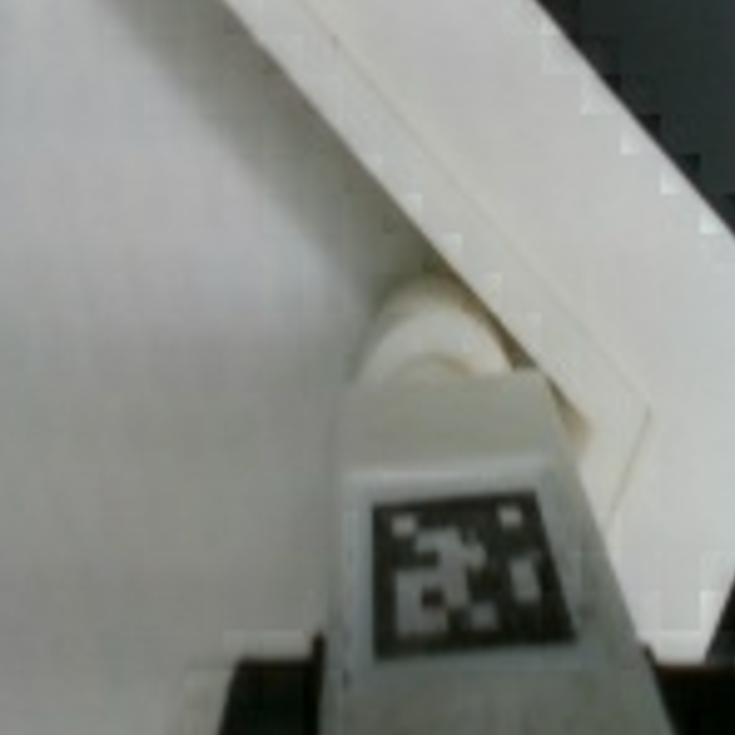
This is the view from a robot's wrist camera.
Query: Are the camera and the point located at (x=434, y=325) less than 30 centimetres apart? (Y/N)
Result: Y.
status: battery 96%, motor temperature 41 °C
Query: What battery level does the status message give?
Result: The battery level is given as 96%.
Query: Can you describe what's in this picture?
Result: A grey gripper part with a square black-and-white marker on it reaches toward a rounded, cream-coloured object beside a slanted white panel.
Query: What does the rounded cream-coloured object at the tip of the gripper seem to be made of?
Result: Probably plastic
